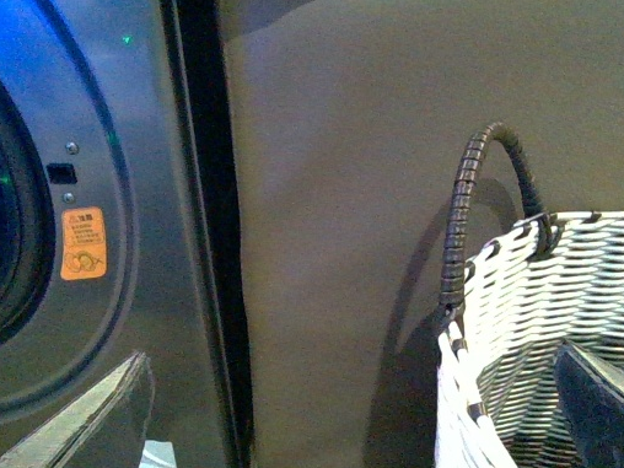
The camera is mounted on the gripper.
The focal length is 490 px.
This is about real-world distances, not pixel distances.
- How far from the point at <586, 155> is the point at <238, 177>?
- 248 millimeters
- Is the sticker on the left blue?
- No, it's orange.
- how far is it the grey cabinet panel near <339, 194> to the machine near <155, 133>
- 136 millimeters
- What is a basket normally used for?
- Holding or carrying things
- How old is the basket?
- The photo can't show how old the basket is.
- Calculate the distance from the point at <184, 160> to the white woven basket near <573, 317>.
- 330 millimeters
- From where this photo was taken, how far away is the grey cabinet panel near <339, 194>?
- 364 millimeters
